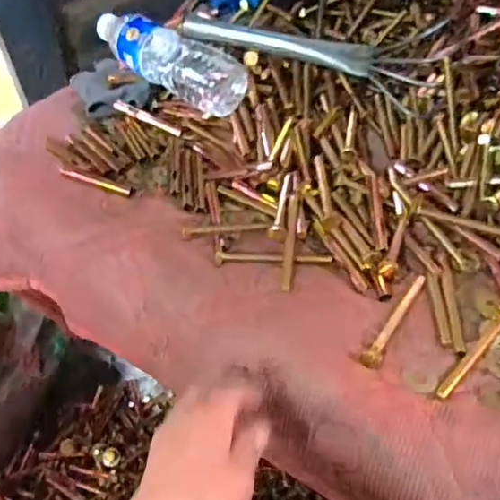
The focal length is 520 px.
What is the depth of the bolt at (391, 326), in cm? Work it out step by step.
Edge pixels: (425, 278), (364, 365)
Real size ≈ 8.7 cm
Size in pixels = √((425 - 364)² + (365 - 278)²) = 106 px
Distance = focal length · real size / size in pixels = 520 · 8.7 / 106 = 42.7 cm
